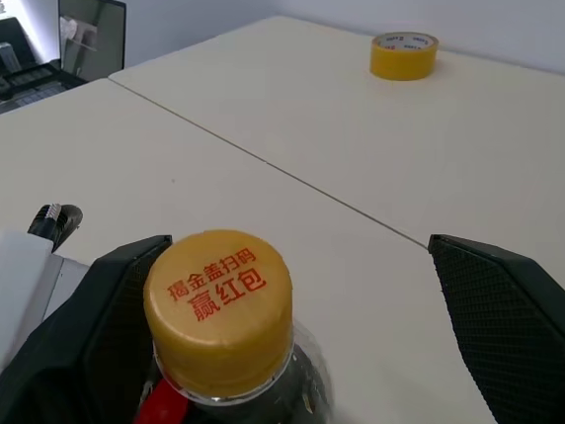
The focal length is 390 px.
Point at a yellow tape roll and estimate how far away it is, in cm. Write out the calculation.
Position in the image: (403, 56)
Edges: (371, 56), (435, 56)
Size in the image = 435 - 371 = 64 px
Actual size ≈ 7.8 cm
Depth = focal length * actual size / size in the image = 390 * 7.8 / 64 = 47.5 cm
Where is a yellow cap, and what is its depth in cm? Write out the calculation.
Position in the image: (219, 289)
Edges: (218, 230), (218, 396)
Size in the image = 396 - 230 = 166 px
Actual size ≈ 3.3 cm
Depth = focal length * actual size / size in the image = 390 * 3.3 / 166 = 7.8 cm
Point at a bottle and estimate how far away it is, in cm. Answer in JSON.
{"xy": [248, 374], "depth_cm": 7.4}
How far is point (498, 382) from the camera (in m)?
0.074
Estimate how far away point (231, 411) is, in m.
0.087
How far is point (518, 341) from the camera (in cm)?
6.8
